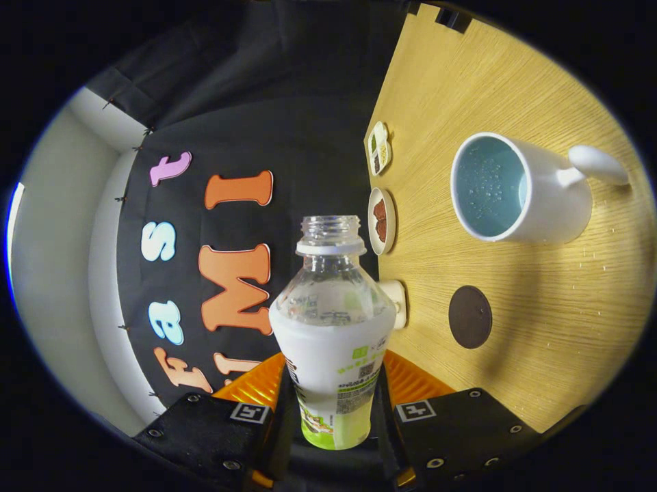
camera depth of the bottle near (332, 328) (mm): 80
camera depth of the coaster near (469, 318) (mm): 241
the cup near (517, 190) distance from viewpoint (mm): 123
